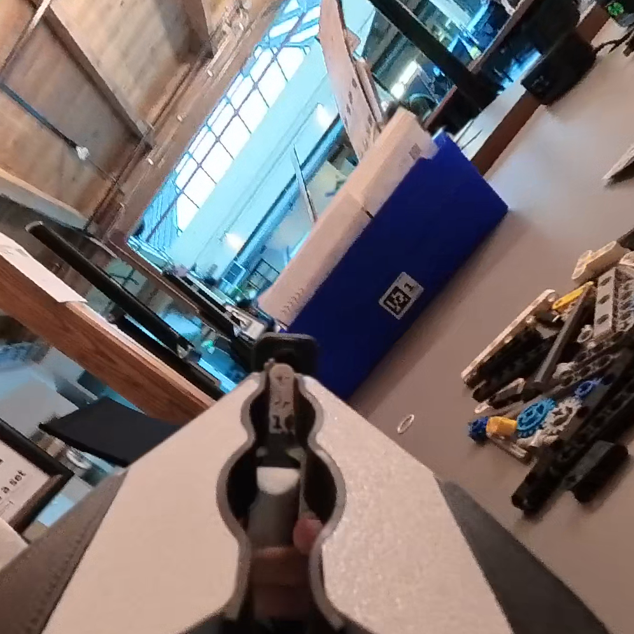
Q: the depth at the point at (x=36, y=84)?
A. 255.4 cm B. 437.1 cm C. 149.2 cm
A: B
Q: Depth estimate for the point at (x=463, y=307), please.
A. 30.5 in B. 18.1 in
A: B
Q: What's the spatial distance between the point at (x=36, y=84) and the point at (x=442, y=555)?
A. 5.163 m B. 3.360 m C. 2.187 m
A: A
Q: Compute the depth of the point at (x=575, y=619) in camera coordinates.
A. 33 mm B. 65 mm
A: B
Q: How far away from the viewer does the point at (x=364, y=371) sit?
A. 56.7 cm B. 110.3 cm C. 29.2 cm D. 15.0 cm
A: A
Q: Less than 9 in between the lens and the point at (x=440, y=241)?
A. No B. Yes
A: A
